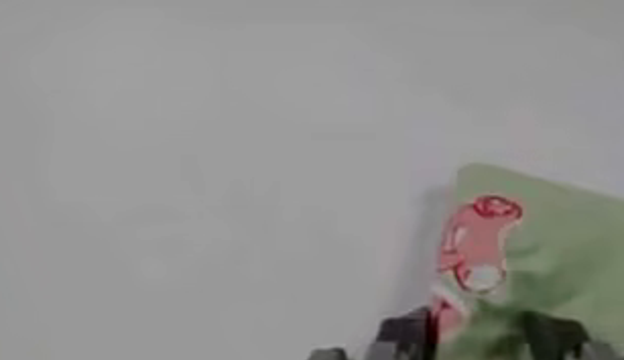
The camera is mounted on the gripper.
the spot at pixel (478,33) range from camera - 44.4 centimeters
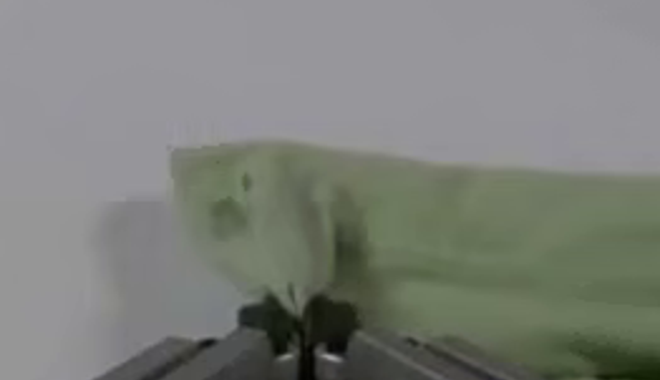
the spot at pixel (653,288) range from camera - 27.8 centimeters
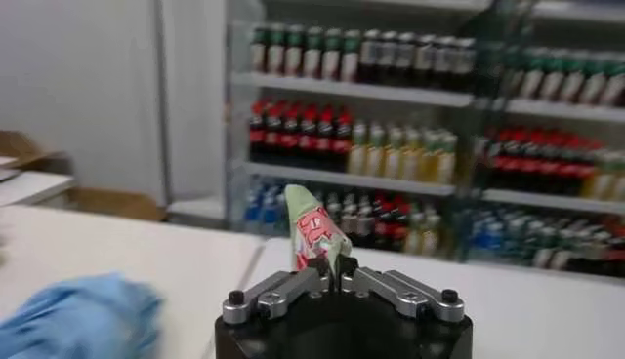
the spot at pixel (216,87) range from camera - 190.0 centimeters
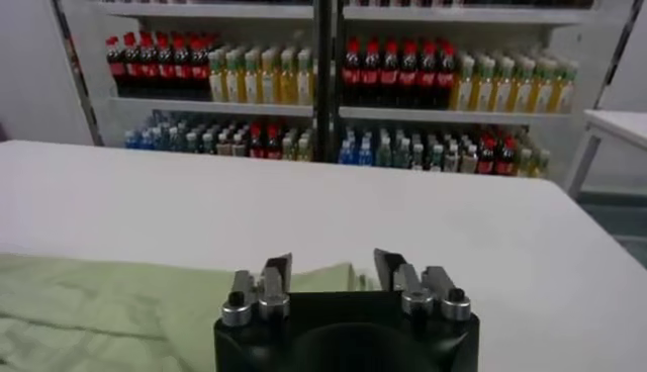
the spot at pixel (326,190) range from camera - 58.3 centimeters
